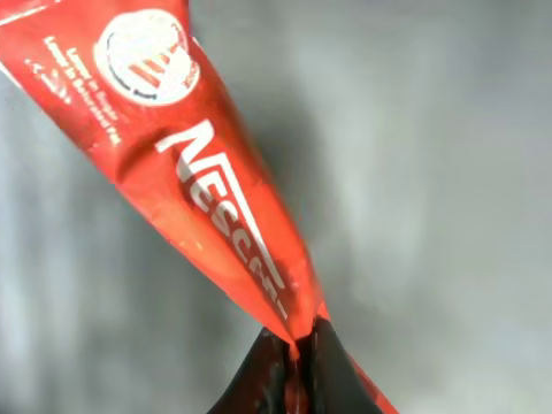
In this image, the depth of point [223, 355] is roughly 5 inches.
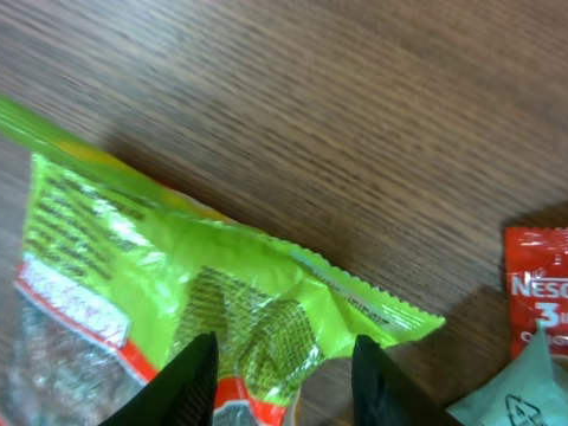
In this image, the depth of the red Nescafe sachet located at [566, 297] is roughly 5 inches.
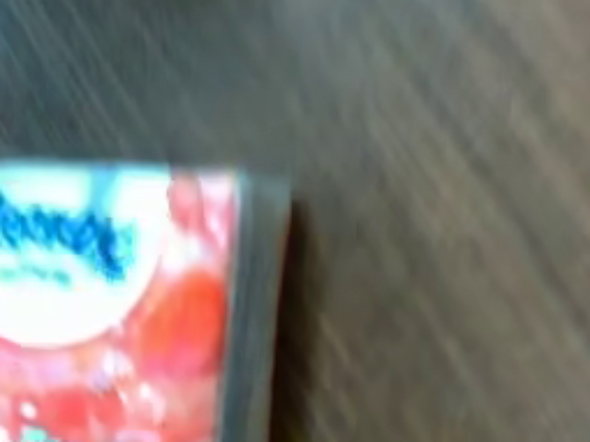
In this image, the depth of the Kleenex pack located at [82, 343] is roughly 4 inches.
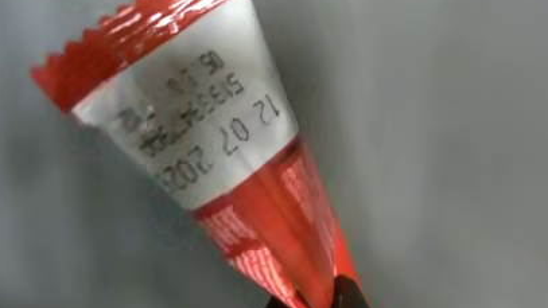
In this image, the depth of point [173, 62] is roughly 3 inches.
